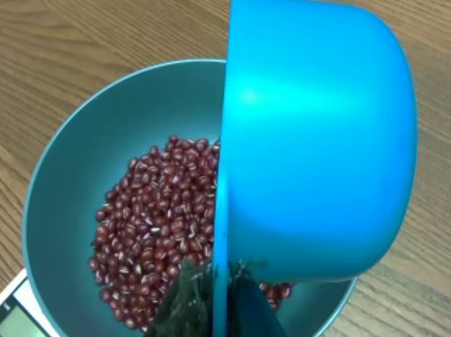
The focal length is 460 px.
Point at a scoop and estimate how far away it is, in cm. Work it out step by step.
Pixel: (318, 126)
Edge pixels: (218, 171), (411, 184)
Span in the image = √((411 - 218)² + (184 - 171)²) = 193 px
Physical span ≈ 4.2 cm
Depth = focal length · physical span / span in the image = 460 · 4.2 / 193 = 10.0 cm
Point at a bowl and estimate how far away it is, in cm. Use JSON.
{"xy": [163, 102], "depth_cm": 27.9}
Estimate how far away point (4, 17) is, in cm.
42.3
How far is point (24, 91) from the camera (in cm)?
38.0
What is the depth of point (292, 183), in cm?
9.3
